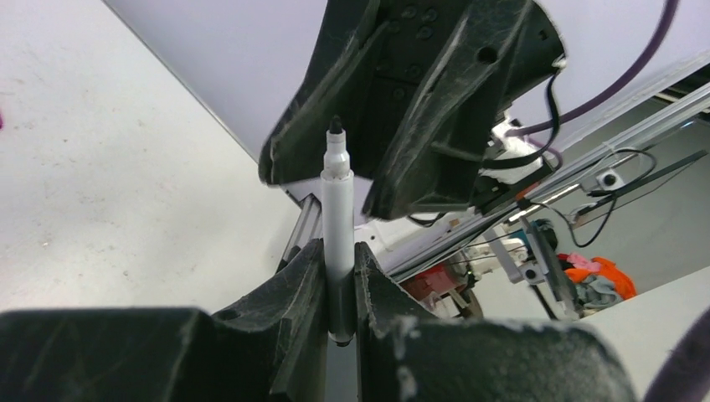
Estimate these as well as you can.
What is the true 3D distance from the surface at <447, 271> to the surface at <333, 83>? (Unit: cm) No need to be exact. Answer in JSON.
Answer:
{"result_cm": 97}
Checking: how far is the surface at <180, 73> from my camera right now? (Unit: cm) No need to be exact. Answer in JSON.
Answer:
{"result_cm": 77}
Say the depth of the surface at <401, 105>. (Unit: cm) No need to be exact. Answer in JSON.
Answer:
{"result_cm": 17}
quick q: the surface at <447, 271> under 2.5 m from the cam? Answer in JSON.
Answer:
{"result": true}
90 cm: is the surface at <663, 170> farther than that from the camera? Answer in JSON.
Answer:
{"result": false}
